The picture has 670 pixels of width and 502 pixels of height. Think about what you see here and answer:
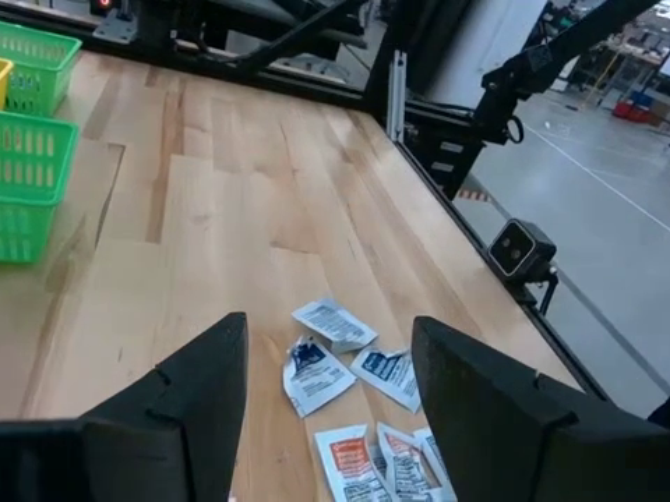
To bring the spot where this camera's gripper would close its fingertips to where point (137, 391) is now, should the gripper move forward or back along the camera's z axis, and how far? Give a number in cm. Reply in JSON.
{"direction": "back", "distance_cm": 4.5}

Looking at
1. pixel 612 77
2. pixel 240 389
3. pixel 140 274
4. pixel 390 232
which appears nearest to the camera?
pixel 240 389

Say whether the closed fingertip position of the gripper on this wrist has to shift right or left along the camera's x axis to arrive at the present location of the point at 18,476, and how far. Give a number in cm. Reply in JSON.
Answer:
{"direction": "left", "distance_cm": 2.6}

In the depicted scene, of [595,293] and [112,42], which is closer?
[112,42]

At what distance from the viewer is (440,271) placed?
43.4 centimetres

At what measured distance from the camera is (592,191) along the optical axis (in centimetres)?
290.6

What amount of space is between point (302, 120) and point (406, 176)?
0.545 feet

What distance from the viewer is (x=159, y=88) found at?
1.863 feet

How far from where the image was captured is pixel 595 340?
5.920 feet

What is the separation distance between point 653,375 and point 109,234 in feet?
6.429

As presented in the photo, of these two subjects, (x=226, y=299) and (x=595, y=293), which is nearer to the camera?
(x=226, y=299)

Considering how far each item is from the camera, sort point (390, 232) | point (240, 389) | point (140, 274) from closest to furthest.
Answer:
point (240, 389) → point (140, 274) → point (390, 232)

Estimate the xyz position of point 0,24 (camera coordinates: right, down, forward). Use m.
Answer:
(-0.346, -0.235, 0.435)

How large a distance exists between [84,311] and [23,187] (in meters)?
0.137

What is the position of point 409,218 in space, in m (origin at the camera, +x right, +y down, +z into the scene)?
(0.079, -0.035, 0.500)

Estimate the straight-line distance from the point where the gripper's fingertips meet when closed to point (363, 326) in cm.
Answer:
22.2

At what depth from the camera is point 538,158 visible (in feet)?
10.169

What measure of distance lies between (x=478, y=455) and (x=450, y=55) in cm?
377.9

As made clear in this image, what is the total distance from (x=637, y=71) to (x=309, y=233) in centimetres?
393.8

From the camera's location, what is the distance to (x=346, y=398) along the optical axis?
0.905 feet

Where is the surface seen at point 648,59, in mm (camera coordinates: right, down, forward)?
(2199, -1355, 3386)

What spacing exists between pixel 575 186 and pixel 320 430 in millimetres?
3066

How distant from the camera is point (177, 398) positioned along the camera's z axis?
0.208 ft

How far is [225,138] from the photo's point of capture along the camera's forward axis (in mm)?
509

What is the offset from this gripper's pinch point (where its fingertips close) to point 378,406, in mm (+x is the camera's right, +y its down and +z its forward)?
(26, 75, 169)

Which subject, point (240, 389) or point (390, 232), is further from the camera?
point (390, 232)

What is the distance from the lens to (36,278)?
0.871 feet
